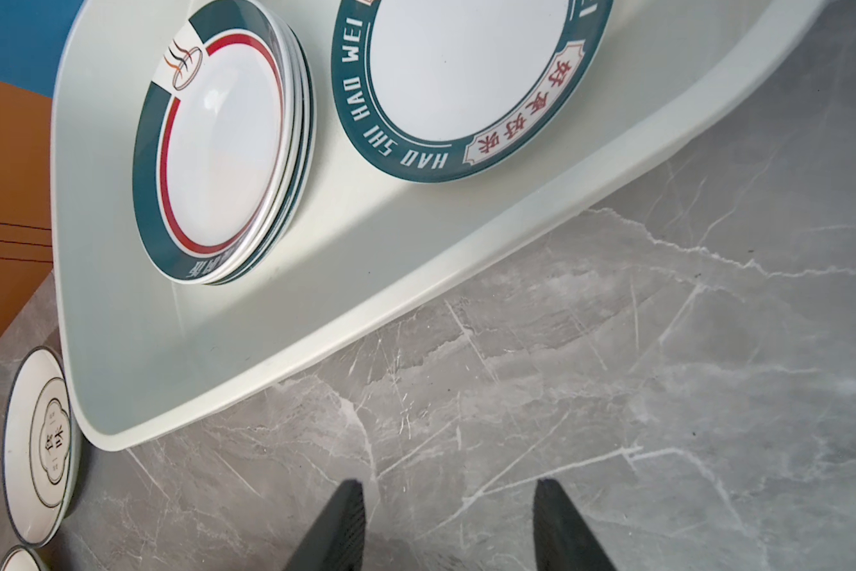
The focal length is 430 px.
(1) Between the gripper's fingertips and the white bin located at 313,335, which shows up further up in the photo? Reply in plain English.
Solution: The white bin located at 313,335 is further up in the photo.
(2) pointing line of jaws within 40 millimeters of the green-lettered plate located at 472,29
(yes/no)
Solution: No.
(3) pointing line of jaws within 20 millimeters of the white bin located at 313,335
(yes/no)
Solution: No.
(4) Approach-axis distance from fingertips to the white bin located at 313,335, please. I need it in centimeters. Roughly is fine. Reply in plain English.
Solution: Looking down the gripper's axis, the fingertips are behind the white bin located at 313,335 by 8 centimeters.
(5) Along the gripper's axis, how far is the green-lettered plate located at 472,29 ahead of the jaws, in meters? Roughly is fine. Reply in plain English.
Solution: Counting only the direction the gripper points, the green-lettered plate located at 472,29 is ahead of the jaw tips by 0.22 meters.
